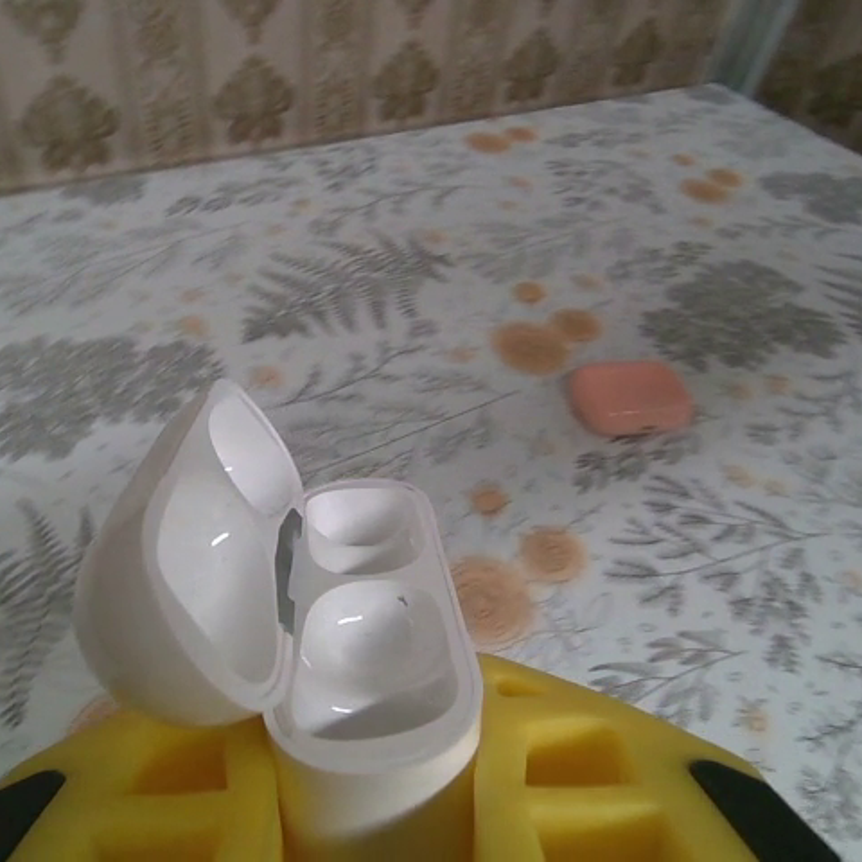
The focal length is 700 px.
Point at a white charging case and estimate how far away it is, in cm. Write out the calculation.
Pixel: (239, 593)
Endpoints: (128, 489), (473, 750)
Size in the image = sqrt((473 - 128)**2 + (750 - 489)**2) = 433 px
Actual size ~ 4.0 cm
Depth = focal length * actual size / size in the image = 700 * 4.0 / 433 = 6.5 cm
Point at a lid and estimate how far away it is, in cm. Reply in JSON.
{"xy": [184, 611], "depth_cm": 5.6}
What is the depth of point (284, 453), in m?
0.103
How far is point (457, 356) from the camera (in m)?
0.399
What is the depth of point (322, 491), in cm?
10.4
